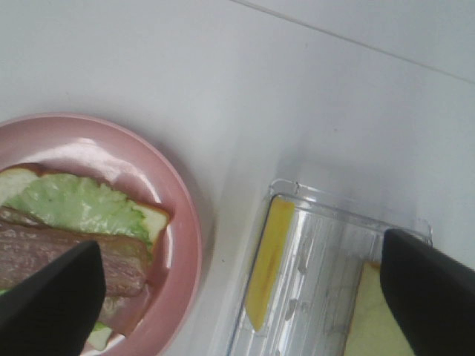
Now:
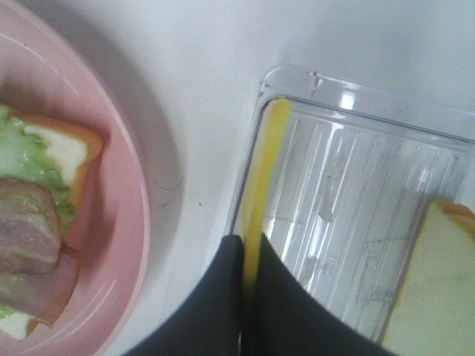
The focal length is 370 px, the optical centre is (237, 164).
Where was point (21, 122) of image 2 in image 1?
[133, 202]
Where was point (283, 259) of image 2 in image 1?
[275, 300]
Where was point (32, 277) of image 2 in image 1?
[124, 300]
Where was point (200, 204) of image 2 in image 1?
[222, 260]
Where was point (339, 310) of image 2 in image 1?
[312, 339]
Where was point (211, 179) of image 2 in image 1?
[231, 243]
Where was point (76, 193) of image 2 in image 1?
[154, 247]
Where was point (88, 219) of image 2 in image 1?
[153, 267]
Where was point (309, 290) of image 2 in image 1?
[292, 323]
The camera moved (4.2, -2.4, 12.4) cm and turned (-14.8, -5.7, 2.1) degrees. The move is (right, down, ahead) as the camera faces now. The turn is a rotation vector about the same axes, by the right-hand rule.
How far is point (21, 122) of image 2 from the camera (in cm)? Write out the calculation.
In image 1: (133, 202)
Lens distortion: small
Without the rotation = (133, 202) rotated by (14.8, 5.7, -2.1) degrees = (171, 109)
Shift in x = 171 − 21 = 150 px
Pixels from centre = 171 − 237 = -66 px
Depth = (focal length × move right − pixels from centre × move ahead) / shift = (370 × 4.2 − (-66) × 12.4) / 150 = (1554 − (-818.4)) / 150 = 2372.4 / 150 = 15.8 cm
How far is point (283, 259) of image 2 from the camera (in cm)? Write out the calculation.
In image 1: (275, 300)
Lens distortion: small
Without the rotation = (275, 300) rotated by (14.8, 5.7, -2.1) degrees = (313, 198)
Shift in y = 198 − 259 = -61 px
Pixels from centre = 198 − 164 = 34 px
Depth = (focal length × move down − pixels from centre × move ahead) / shift = (370 × (-2.4) − 34 × 12.4) / (-61) = (-888 − 421.6) / (-61) = -1309.6 / (-61) = 21.5 cm
